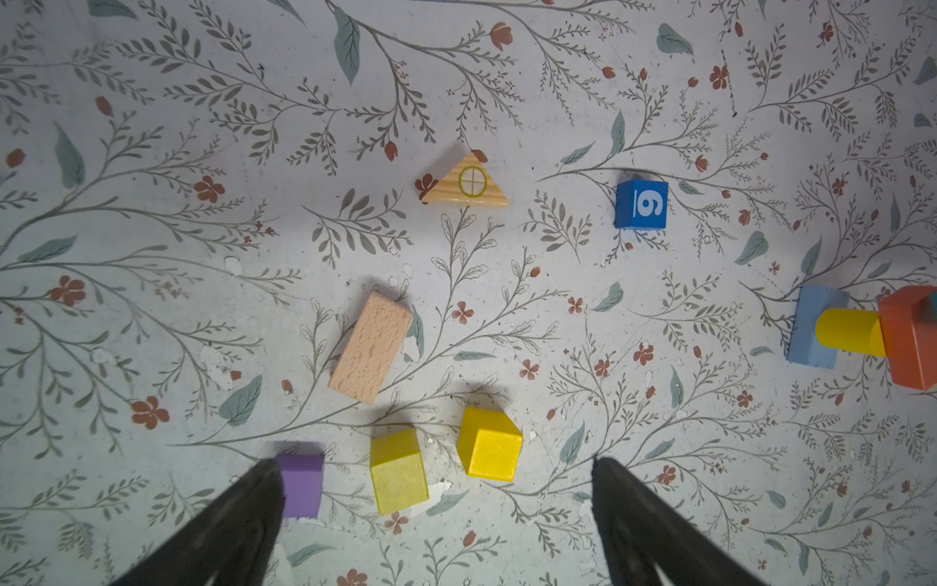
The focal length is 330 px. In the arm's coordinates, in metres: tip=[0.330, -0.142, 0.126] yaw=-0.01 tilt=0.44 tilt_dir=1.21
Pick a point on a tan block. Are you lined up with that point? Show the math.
Tan block: at (371, 347)
Spot straight below the gripper: (408, 361)
Offset right in the picture ≈ -0.023 m
Offset up in the picture ≈ 0.013 m
Picture right, in the arm's axes = (cos(yaw), sin(yaw)) = (cos(-0.01), sin(-0.01)) = (1.000, -0.010)
Picture up, in the arm's axes = (-sin(yaw), cos(yaw)) = (0.010, 1.000)
Move = offset right × picture right + offset up × picture up = -0.023 × (1.000, -0.010) + 0.013 × (0.010, 1.000) = (-0.023, 0.013) m
Target = tip + move = (0.330, -0.142) + (-0.023, 0.013) = (0.307, -0.129) m
Distance to move = √((-0.023)² + 0.013²) = 0.026 m
Lined up (within 0.02 m)? 0.026 ≥ 0.02, so no
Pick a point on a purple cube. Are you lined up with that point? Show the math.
Purple cube: at (303, 485)
Spot straight below the gripper: (408, 361)
Offset right in the picture ≈ -0.063 m
Offset up in the picture ≈ -0.063 m
Picture right, in the arm's axes = (cos(yaw), sin(yaw)) = (cos(-0.01), sin(-0.01)) = (1.000, -0.010)
Picture up, in the arm's axes = (-sin(yaw), cos(yaw)) = (0.010, 1.000)
Move = offset right × picture right + offset up × picture up = -0.063 × (1.000, -0.010) + (-0.063) × (0.010, 1.000) = (-0.064, -0.062) m
Target = tip + move = (0.330, -0.142) + (-0.064, -0.062) = (0.266, -0.204) m
Distance to move = √((-0.064)² + (-0.062)²) = 0.089 m
Lined up (within 0.02 m)? 0.089 ≥ 0.02, so no
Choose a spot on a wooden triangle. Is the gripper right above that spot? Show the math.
Wooden triangle: at (466, 181)
Spot straight below the gripper: (408, 361)
Offset right in the picture ≈ 0.036 m
Offset up in the picture ≈ 0.108 m
Picture right, in the arm's axes = (cos(yaw), sin(yaw)) = (cos(-0.01), sin(-0.01)) = (1.000, -0.010)
Picture up, in the arm's axes = (-sin(yaw), cos(yaw)) = (0.010, 1.000)
Move = offset right × picture right + offset up × picture up = 0.036 × (1.000, -0.010) + 0.108 × (0.010, 1.000) = (0.037, 0.108) m
Target = tip + move = (0.330, -0.142) + (0.037, 0.108) = (0.367, -0.034) m
Distance to move = √(0.037² + 0.108²) = 0.114 m
Lined up (within 0.02 m)? 0.114 ≥ 0.02, so no
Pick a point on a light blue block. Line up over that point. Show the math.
Light blue block: at (808, 327)
Spot straight below the gripper: (408, 361)
Offset right in the picture ≈ 0.322 m
Offset up in the picture ≈ 0.012 m
Picture right, in the arm's axes = (cos(yaw), sin(yaw)) = (cos(-0.01), sin(-0.01)) = (1.000, -0.010)
Picture up, in the arm's axes = (-sin(yaw), cos(yaw)) = (0.010, 1.000)
Move = offset right × picture right + offset up × picture up = 0.322 × (1.000, -0.010) + 0.012 × (0.010, 1.000) = (0.322, 0.009) m
Target = tip + move = (0.330, -0.142) + (0.322, 0.009) = (0.652, -0.133) m
Distance to move = √(0.322² + 0.009²) = 0.322 m
Already lined up (within 0.02 m)? 0.322 ≥ 0.02, so no
